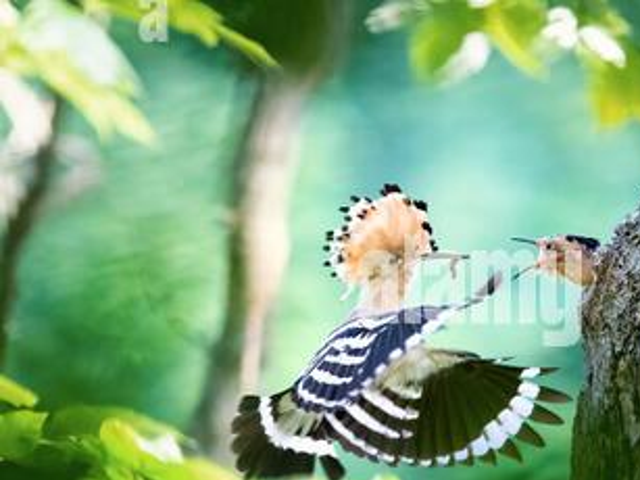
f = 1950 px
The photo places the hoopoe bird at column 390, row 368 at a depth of 1.106 m.
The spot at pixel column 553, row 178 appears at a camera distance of 1.271 m.
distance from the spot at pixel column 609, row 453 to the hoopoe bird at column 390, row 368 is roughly 0.132 m
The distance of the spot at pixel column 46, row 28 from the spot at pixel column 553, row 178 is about 0.420 m.
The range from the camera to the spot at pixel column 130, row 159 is 1.314 m.
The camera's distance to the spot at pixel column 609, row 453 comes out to 1.092 m.
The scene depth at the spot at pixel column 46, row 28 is 0.945 m.
